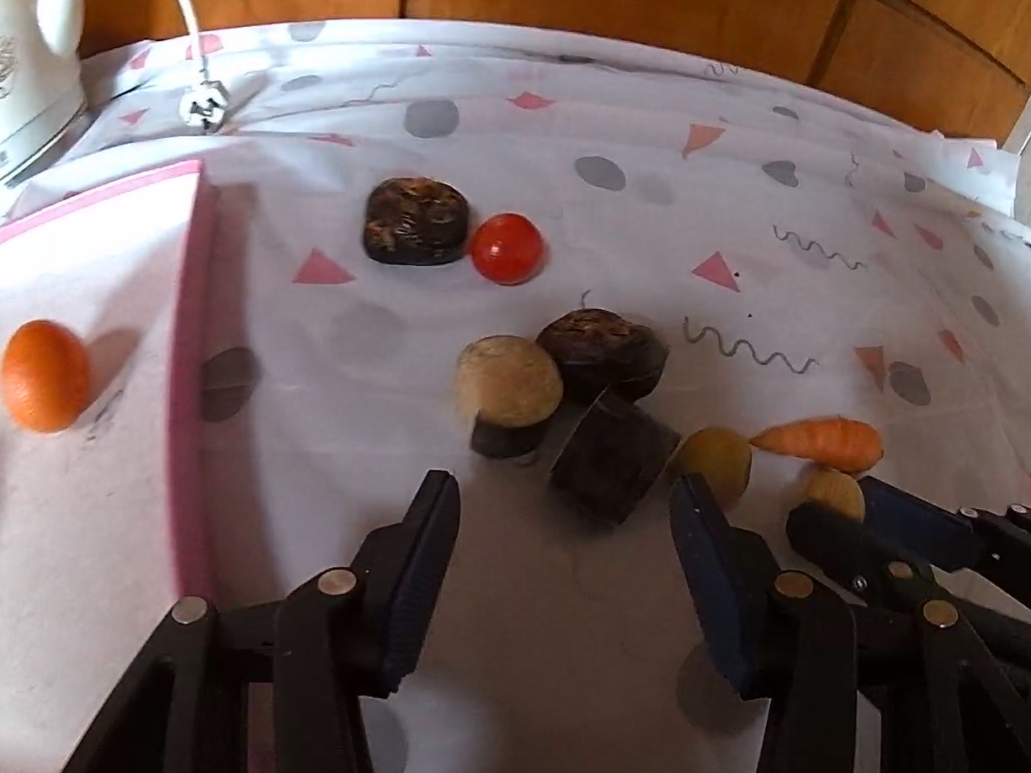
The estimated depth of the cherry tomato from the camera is 0.196 m.
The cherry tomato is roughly 0.028 m across.
